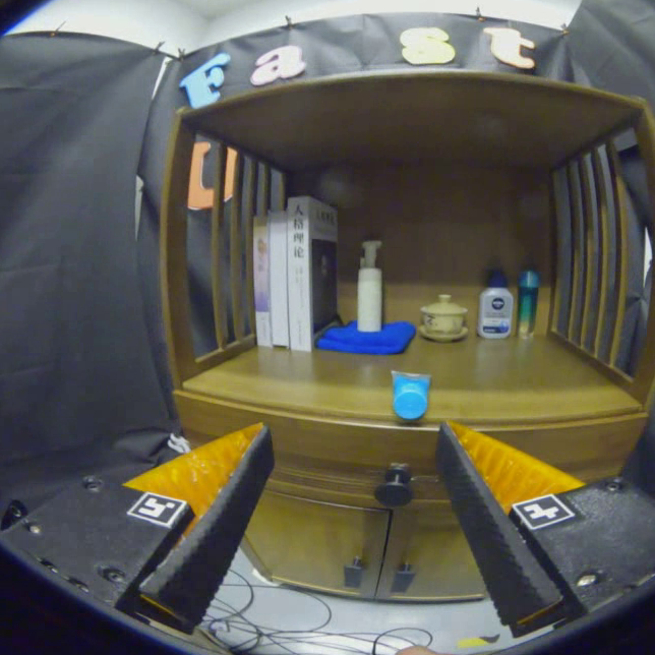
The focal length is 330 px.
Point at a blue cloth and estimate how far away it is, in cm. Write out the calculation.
Position in the image: (342, 340)
Edge pixels: (319, 338), (412, 338)
Apparent size = 412 - 319 = 93 px
Physical size ≈ 14.8 cm
Depth = focal length × physical size / apparent size = 330 × 14.8 / 93 = 52.5 cm
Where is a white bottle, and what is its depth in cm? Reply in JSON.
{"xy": [369, 274], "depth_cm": 57.5}
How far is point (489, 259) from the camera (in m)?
0.576
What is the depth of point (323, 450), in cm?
29.3
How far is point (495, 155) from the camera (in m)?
0.464
